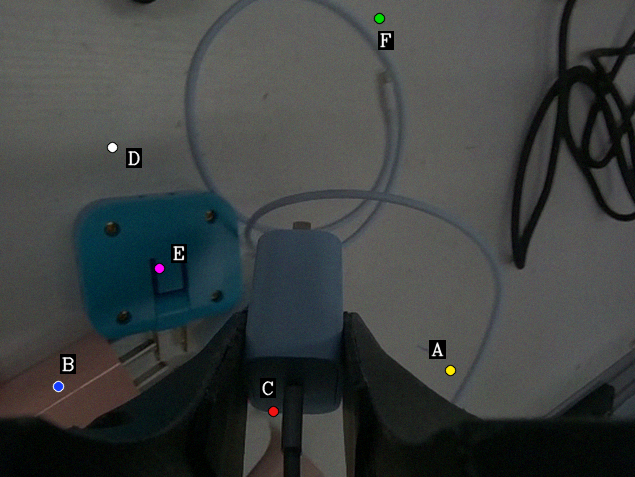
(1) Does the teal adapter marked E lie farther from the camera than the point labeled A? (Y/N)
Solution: N
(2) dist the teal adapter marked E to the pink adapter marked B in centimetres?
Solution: 5
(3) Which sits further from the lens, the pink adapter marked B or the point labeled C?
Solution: pink adapter marked B
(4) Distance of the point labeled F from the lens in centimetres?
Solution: 25
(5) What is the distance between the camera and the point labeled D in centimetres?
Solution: 18
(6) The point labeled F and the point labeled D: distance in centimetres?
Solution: 16
